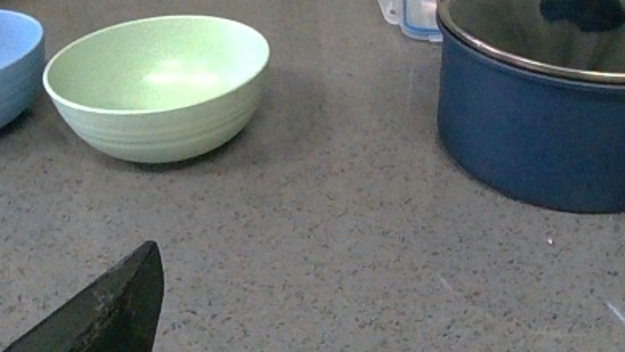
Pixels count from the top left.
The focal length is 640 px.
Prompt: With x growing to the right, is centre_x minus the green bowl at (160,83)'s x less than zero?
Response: no

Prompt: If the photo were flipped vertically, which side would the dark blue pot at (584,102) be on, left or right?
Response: right

